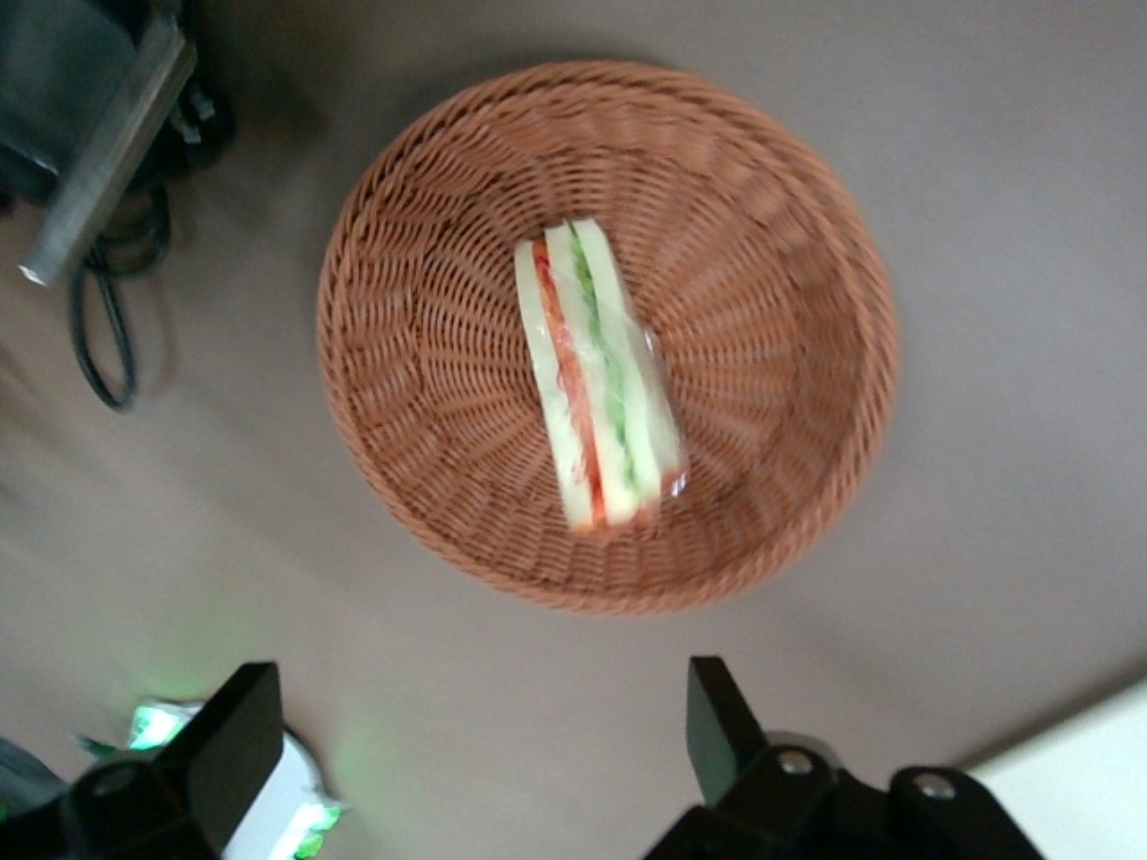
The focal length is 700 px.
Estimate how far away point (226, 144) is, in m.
0.373
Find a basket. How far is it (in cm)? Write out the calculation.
Position in the image: (746, 255)
Endpoints: (364, 176), (848, 498)
Apparent size = √((848 - 364)² + (498 - 176)²) = 581 px
True size ≈ 29.2 cm
Distance = focal length × true size / apparent size = 700 × 29.2 / 581 = 35.2 cm
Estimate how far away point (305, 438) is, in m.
0.461
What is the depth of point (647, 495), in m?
0.344
